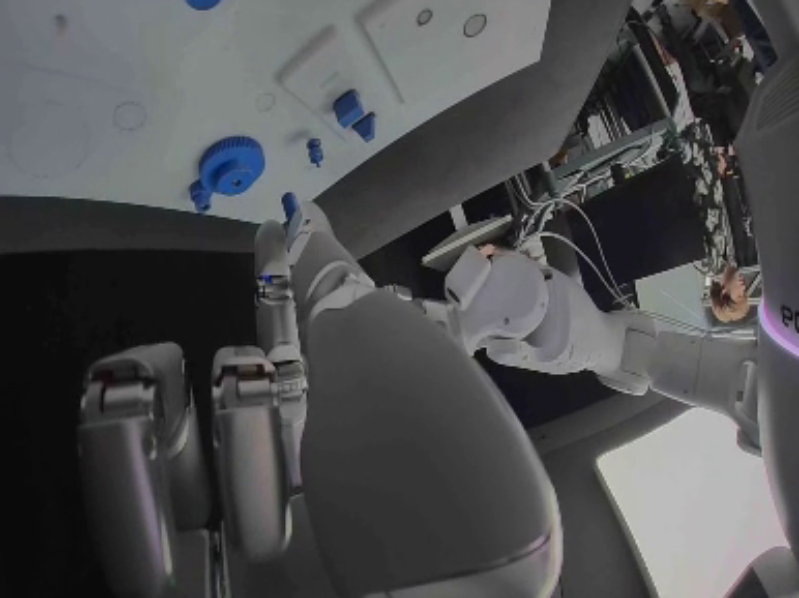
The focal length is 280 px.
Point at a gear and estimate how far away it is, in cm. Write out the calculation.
Location: (230, 166)
Opposite edges: (230, 137), (230, 195)
Apparent size = 195 - 137 = 58 px
Physical size ≈ 4.6 cm
Depth = focal length · physical size / apparent size = 280 · 4.6 / 58 = 22.2 cm
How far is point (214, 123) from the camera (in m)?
0.175
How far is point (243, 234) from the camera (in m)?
0.373
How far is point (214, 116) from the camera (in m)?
0.170
